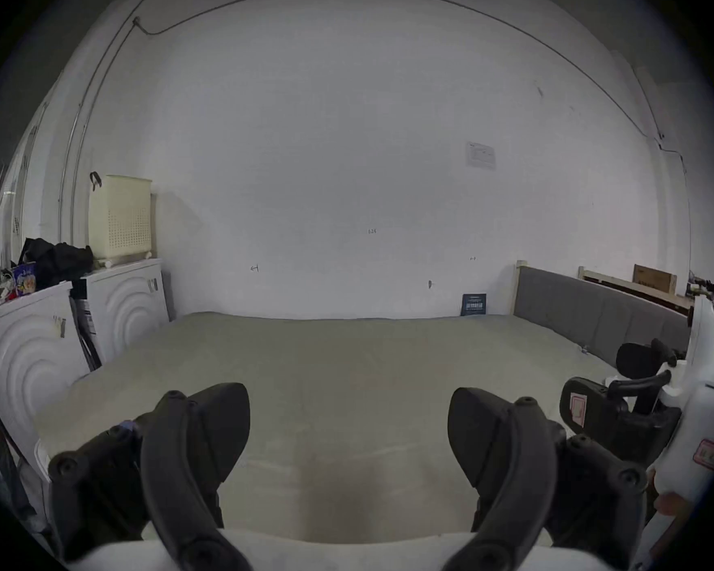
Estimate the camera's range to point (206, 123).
99.8 cm
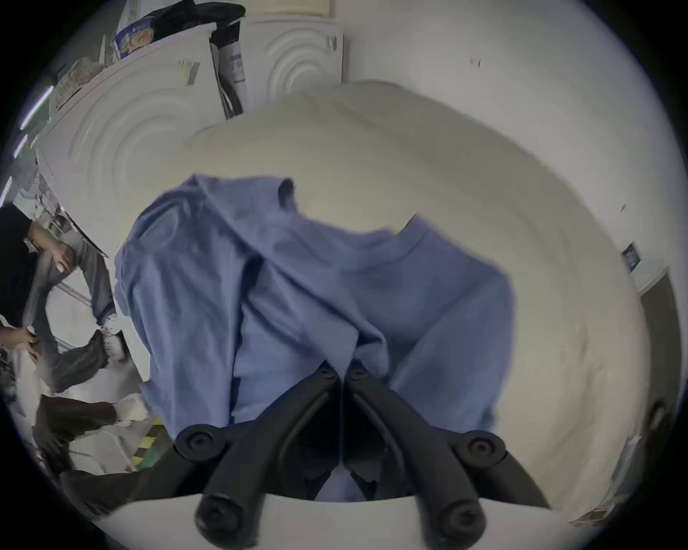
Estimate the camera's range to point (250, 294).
15.8 cm
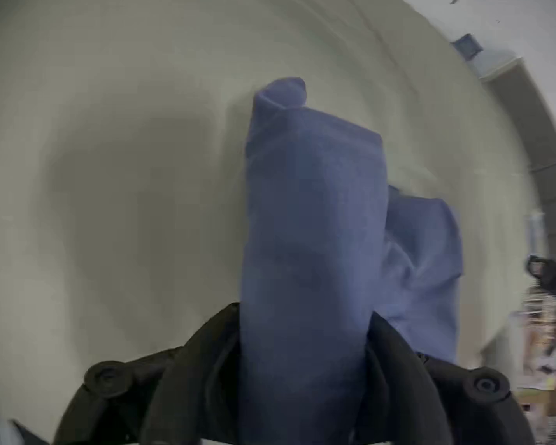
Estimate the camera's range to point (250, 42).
16.8 cm
